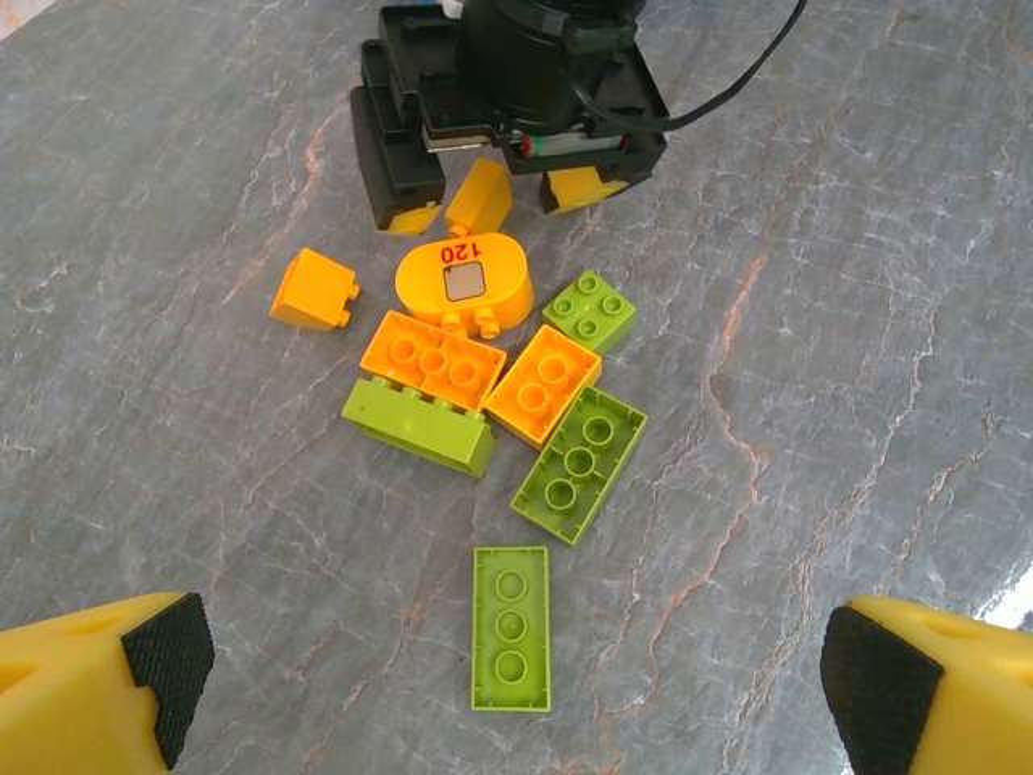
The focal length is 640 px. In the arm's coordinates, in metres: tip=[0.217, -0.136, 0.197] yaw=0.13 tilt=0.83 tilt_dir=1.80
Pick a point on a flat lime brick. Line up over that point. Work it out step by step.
Flat lime brick: pixel (510, 628)
Where the gripper would land: (571, 630)
Error right in the image ≈ -0.024 m
Error up in the image ≈ 0.001 m
Image right, in the arm's axes = (cos(yaw), sin(yaw)) = (cos(0.13), sin(0.13)) = (0.992, 0.130)
Image up, in the arm's axes = (-sin(yaw), cos(yaw)) = (-0.130, 0.992)
Move = error right × image right + error up × image up = -0.024 × (0.992, 0.130) + 0.001 × (-0.130, 0.992) = (-0.024, -0.002) m
Goal = tip + move = (0.217, -0.136) + (-0.024, -0.002) = (0.193, -0.138) m
Distance to move = √((-0.024)² + (-0.002)²) = 0.024 m
Lined up already (within 0.02 m)? 0.024 ≥ 0.02, so no
